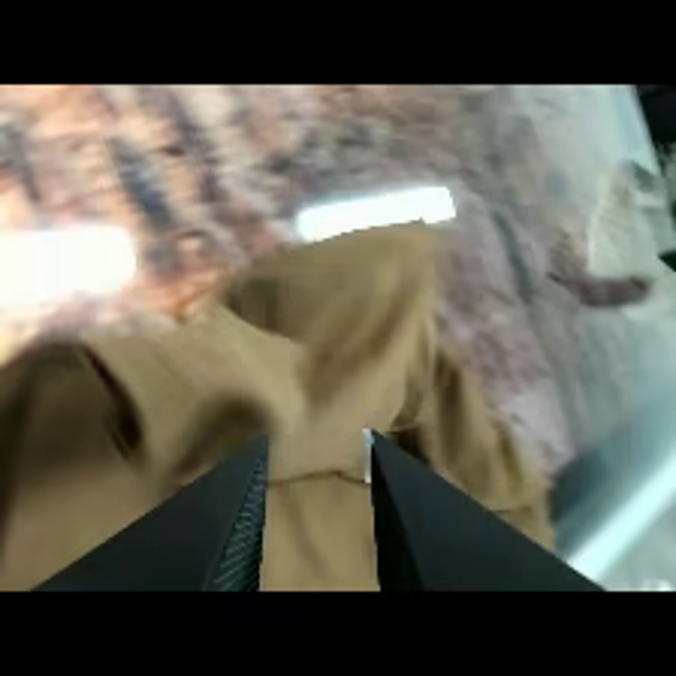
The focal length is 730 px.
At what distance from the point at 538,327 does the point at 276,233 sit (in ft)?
1.16

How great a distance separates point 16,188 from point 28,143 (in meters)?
0.03

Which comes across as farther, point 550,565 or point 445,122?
point 445,122

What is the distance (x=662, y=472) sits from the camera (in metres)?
0.88

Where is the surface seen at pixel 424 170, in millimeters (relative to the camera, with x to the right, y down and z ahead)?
(100, -165, 670)

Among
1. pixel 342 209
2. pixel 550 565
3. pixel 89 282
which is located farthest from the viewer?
pixel 342 209

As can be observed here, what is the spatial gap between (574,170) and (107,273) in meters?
0.64

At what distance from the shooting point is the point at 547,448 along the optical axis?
73.8cm

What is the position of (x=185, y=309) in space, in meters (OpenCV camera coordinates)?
(-0.084, -0.026, 0.470)

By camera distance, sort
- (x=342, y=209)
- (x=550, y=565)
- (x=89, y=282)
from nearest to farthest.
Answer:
(x=550, y=565)
(x=89, y=282)
(x=342, y=209)

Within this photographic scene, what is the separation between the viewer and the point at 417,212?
0.65 meters

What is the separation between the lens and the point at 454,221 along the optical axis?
0.69 metres

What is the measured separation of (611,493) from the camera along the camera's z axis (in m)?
0.81

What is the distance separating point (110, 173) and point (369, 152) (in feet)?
0.82

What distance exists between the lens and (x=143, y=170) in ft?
1.53

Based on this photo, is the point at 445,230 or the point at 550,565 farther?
the point at 445,230

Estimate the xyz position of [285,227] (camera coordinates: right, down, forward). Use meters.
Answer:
(-0.023, -0.091, 0.545)

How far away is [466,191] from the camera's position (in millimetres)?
709

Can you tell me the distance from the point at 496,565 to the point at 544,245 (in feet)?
2.43

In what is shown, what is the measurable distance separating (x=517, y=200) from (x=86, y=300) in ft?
1.67

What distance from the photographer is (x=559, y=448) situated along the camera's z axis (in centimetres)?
75.5

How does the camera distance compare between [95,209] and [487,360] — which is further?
[487,360]

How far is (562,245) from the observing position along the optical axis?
0.82 meters
